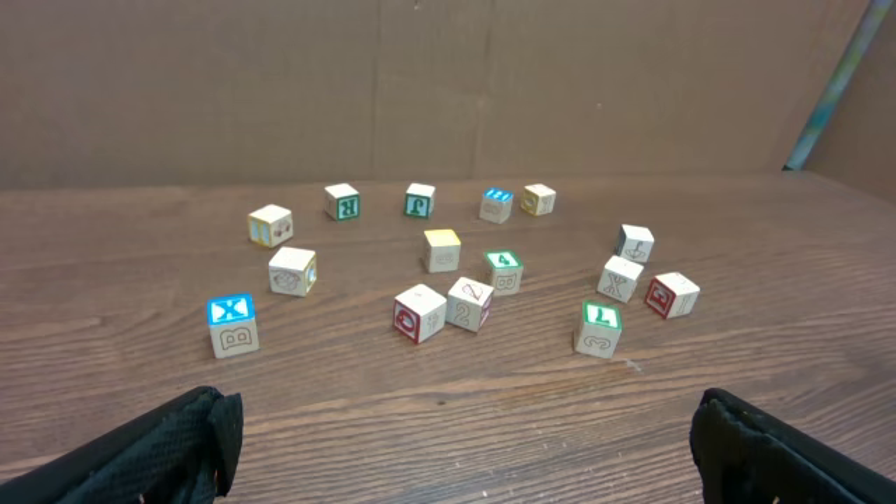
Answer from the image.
Could a small rightward step, from the camera's view, help line the gripper up with the whitish cube at (290, 266)?
No.
Which side of the wooden cube at (417, 314), left or right in the camera view, faces away from the green-faced cube at (598, 331)?
Left.
Dragging the whitish cube at (290, 266) to the left in the image: toward the centre or away from the centre?
Away from the centre.
To widen the gap between the wooden cube at (417, 314) and the green-faced cube at (598, 331), which way in the picture should the wooden cube at (417, 314) be slid, left or right?
Left.
